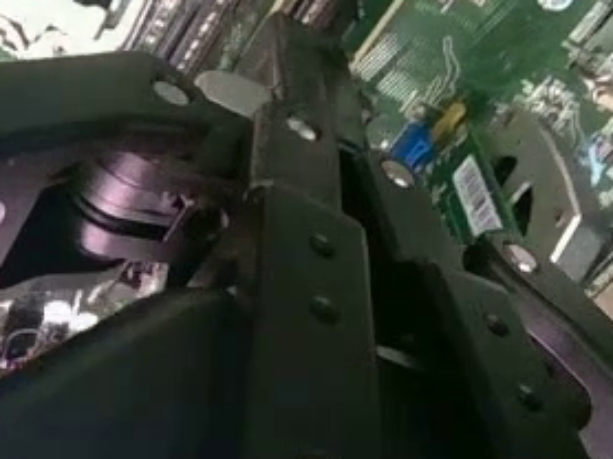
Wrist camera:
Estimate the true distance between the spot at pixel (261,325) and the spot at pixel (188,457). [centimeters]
1.4 centimeters
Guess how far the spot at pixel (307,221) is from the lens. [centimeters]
10.2 centimeters
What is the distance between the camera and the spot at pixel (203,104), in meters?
0.124 meters
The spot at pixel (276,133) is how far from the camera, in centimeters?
12.6 centimeters
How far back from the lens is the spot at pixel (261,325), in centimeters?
8.1 centimeters
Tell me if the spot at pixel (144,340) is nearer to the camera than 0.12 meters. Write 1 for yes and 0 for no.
1
